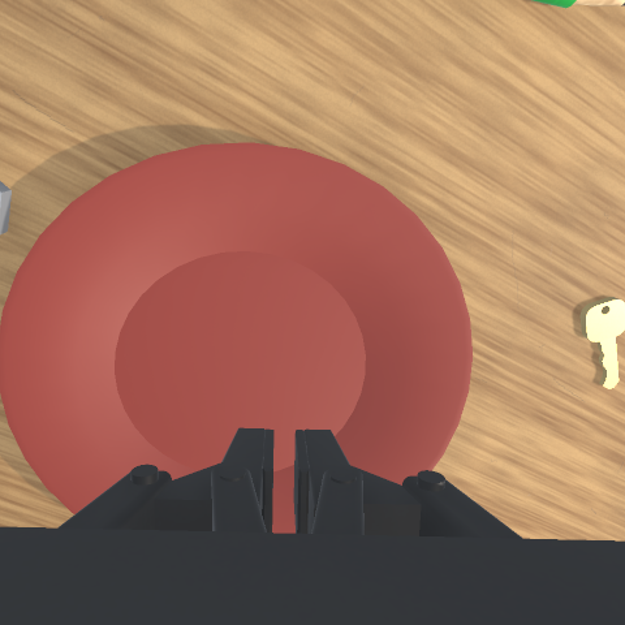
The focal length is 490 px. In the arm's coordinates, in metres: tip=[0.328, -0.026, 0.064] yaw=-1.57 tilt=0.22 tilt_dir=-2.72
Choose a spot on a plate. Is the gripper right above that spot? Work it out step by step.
Plate: pixel (232, 324)
Going straight down, the gripper lands at: (260, 312)
Offset right in the image ≈ -0.012 m
Offset up in the image ≈ -0.006 m
Image right, in the arm's axes = (cos(yaw), sin(yaw)) = (cos(-1.57), sin(-1.57)) = (0.001, -1.000)
Image up, in the arm's axes = (-sin(yaw), cos(yaw)) = (1.000, 0.001)
Move = offset right × image right + offset up × image up = -0.012 × (0.001, -1.000) + (-0.006) × (1.000, 0.001) = (-0.006, 0.012) m
New position = tip + move = (0.328, -0.026) + (-0.006, 0.012) = (0.322, -0.014) m
Length of the move = √((-0.006)² + 0.012²) = 0.013 m
Lined up (within 0.02 m)? 0.013 < 0.02, so yes
